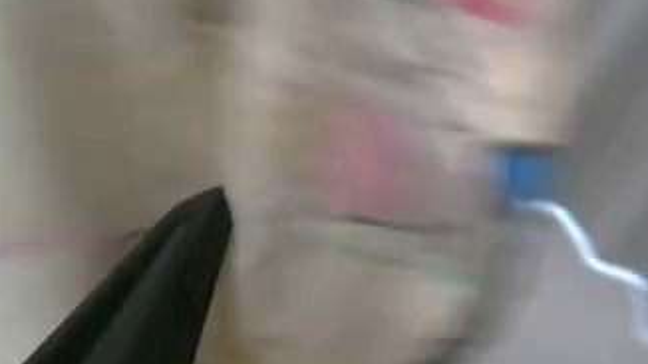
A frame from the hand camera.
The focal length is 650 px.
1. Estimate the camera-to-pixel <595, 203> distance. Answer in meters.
1.33 metres, roughly.
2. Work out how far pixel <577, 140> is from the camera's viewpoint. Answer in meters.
Looks like 1.28 metres.
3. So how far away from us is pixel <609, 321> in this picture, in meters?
It's 1.27 metres away.
